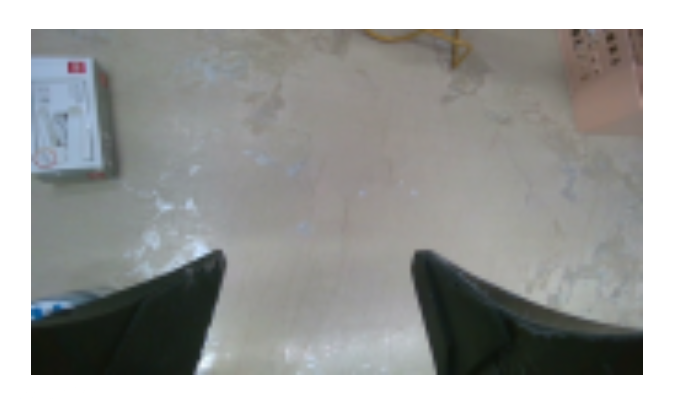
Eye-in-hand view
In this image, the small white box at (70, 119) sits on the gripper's left.
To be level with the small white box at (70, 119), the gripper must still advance 0.161 m.
